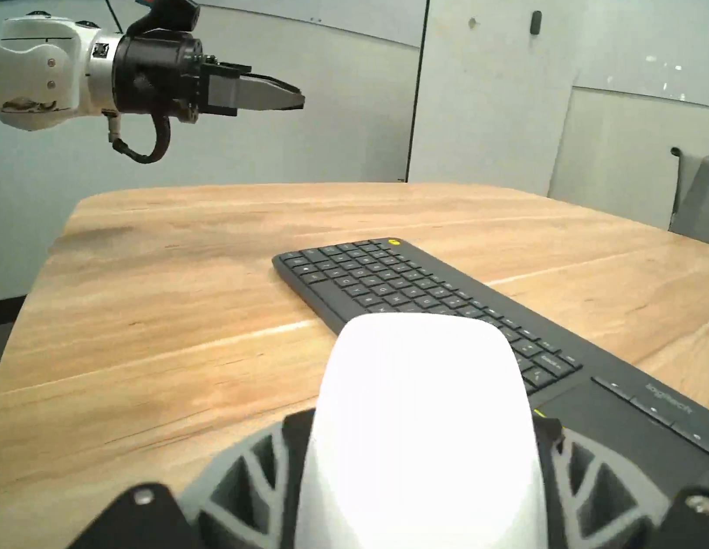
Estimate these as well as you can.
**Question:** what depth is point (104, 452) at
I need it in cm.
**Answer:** 18.0 centimetres

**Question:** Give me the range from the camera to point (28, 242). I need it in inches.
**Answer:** 64.9 inches

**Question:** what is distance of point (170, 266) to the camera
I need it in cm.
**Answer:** 38.6 centimetres

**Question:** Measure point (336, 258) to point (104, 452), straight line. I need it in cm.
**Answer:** 24.2 centimetres

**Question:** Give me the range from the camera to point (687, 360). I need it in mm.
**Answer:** 284 millimetres

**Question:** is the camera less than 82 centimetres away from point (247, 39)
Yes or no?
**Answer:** No

